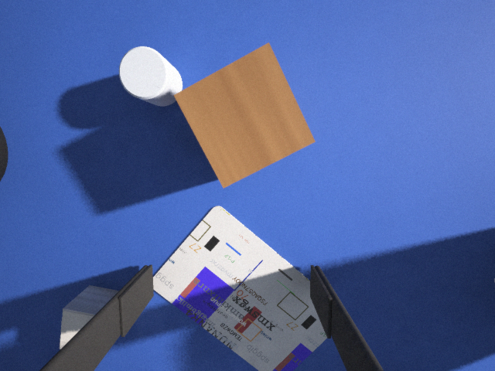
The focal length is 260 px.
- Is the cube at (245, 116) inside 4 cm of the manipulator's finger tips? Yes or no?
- No.
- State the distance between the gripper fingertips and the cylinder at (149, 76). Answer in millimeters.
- About 93 mm.
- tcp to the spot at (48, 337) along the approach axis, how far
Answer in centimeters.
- About 0.7 cm.
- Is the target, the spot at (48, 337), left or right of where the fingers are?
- Left.
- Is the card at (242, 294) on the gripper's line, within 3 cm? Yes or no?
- Yes.
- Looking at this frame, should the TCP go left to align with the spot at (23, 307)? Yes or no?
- Yes.
